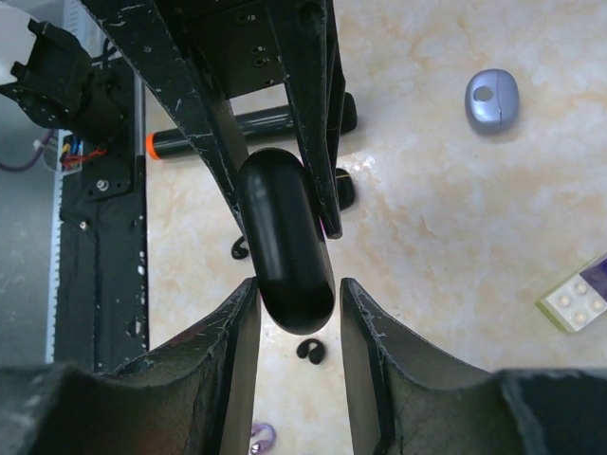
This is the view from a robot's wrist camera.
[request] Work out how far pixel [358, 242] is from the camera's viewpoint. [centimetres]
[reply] 40.8 cm
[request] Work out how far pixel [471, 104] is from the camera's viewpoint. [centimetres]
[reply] 38.8 cm
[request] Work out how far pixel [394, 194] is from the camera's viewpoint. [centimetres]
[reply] 41.1 cm
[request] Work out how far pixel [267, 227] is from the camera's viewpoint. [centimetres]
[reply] 13.7 cm
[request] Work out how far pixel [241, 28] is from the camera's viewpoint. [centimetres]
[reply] 15.5 cm
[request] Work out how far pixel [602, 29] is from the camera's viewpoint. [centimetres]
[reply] 39.5 cm
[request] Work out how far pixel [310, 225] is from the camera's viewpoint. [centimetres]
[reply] 14.2 cm
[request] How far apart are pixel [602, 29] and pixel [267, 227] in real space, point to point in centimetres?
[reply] 44.7 cm
